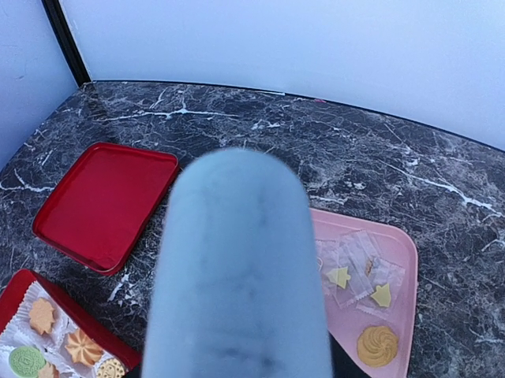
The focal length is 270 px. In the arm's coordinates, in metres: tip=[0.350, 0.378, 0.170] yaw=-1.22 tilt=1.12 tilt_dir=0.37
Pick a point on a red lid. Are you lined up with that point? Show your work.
Red lid: at (97, 212)
Going straight down, the gripper lands at: (256, 353)
Error right in the picture ≈ -0.207 m
Error up in the picture ≈ 0.162 m
Picture right, in the arm's axes = (cos(yaw), sin(yaw)) = (cos(-1.22), sin(-1.22)) = (0.344, -0.939)
Picture up, in the arm's axes = (-sin(yaw), cos(yaw)) = (0.939, 0.344)
Move = error right · picture right + error up · picture up = -0.207 · (0.344, -0.939) + 0.162 · (0.939, 0.344) = (0.081, 0.250) m
Goal = tip + move = (0.350, 0.378) + (0.081, 0.250) = (0.431, 0.628) m
Length of the move = √(0.081² + 0.250²) = 0.263 m
Lined up (within 0.02 m)? 0.263 ≥ 0.02, so no
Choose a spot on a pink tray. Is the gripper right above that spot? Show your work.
Pink tray: at (348, 322)
Going straight down, the gripper lands at: (256, 353)
Error right in the picture ≈ 0.088 m
Error up in the picture ≈ 0.023 m
Picture right, in the arm's axes = (cos(yaw), sin(yaw)) = (cos(-1.22), sin(-1.22)) = (0.344, -0.939)
Picture up, in the arm's axes = (-sin(yaw), cos(yaw)) = (0.939, 0.344)
Move = error right · picture right + error up · picture up = 0.088 · (0.344, -0.939) + 0.023 · (0.939, 0.344) = (0.052, -0.075) m
Goal = tip + move = (0.350, 0.378) + (0.052, -0.075) = (0.402, 0.303) m
Length of the move = √(0.052² + (-0.075)²) = 0.091 m
Lined up (within 0.02 m)? 0.091 ≥ 0.02, so no
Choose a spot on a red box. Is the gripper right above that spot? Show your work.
Red box: at (25, 277)
Going straight down, the gripper lands at: (256, 353)
Error right in the picture ≈ -0.253 m
Error up in the picture ≈ 0.045 m
Picture right, in the arm's axes = (cos(yaw), sin(yaw)) = (cos(-1.22), sin(-1.22)) = (0.344, -0.939)
Picture up, in the arm's axes = (-sin(yaw), cos(yaw)) = (0.939, 0.344)
Move = error right · picture right + error up · picture up = -0.253 · (0.344, -0.939) + 0.045 · (0.939, 0.344) = (-0.045, 0.253) m
Goal = tip + move = (0.350, 0.378) + (-0.045, 0.253) = (0.305, 0.631) m
Length of the move = √((-0.045)² + 0.253²) = 0.257 m
Lined up (within 0.02 m)? 0.257 ≥ 0.02, so no
